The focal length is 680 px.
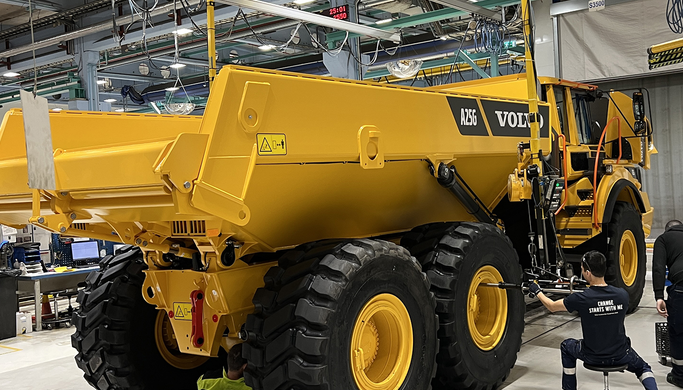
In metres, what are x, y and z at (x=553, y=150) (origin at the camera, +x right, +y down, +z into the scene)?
(2.14, -0.45, 6.76)

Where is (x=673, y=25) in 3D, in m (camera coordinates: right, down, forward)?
(6.34, -3.25, 12.59)

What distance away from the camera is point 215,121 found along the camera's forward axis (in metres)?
3.75

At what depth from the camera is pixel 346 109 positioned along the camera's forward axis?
176 inches

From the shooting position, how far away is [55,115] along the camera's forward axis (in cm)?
483

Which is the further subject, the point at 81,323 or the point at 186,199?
the point at 81,323

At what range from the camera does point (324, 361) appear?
4.01 meters

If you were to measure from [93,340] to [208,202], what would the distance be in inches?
89.9

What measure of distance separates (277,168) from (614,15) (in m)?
12.2

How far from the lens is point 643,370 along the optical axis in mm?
4771

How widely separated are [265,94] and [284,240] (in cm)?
118

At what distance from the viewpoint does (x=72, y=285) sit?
10310 millimetres

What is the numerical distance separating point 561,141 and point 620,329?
2.82 metres

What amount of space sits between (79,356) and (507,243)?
11.8ft

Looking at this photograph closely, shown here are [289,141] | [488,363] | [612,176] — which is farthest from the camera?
[612,176]

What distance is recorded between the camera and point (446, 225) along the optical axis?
547 cm

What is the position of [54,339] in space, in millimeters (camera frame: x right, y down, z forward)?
(-3839, 1944, 9478)

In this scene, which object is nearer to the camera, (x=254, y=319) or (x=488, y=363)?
(x=254, y=319)

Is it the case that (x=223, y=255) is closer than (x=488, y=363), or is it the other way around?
(x=223, y=255)

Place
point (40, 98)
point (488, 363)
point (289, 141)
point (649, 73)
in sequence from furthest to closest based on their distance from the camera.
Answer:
point (649, 73)
point (488, 363)
point (289, 141)
point (40, 98)

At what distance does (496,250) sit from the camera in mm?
5616

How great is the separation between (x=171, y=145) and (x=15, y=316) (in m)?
7.37

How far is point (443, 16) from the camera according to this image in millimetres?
11922
